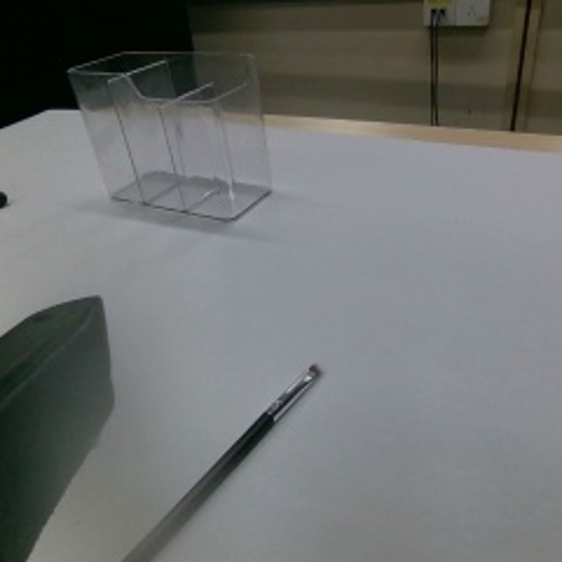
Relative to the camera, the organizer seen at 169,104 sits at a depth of 0.326 m.
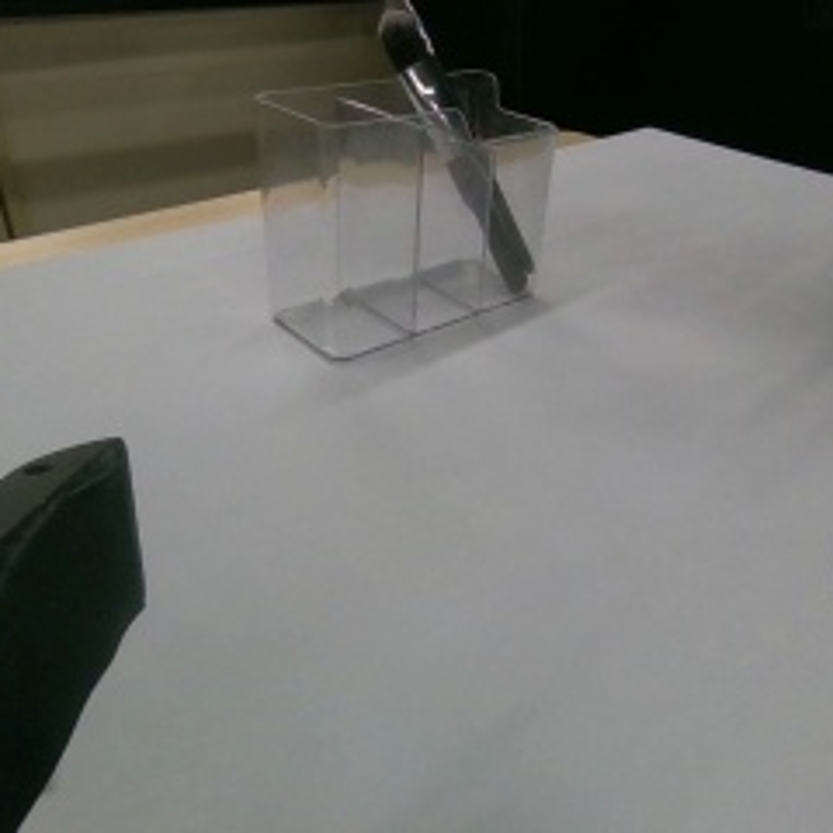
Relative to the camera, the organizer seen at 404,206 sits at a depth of 0.308 m.
